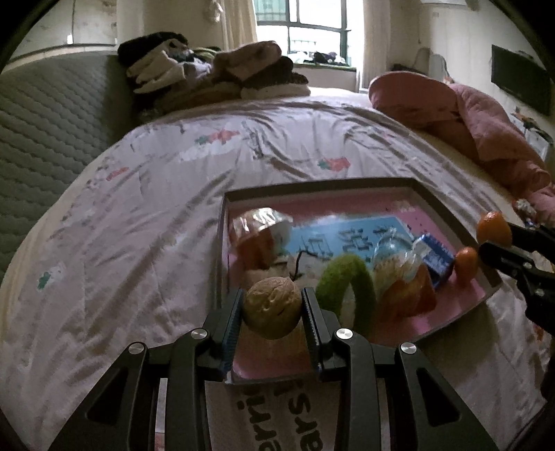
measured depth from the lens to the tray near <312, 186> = 284 mm
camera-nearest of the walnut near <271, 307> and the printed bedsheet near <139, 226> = the walnut
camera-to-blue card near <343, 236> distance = 239 mm
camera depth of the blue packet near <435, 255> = 175 mm
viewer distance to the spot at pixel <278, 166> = 363 mm
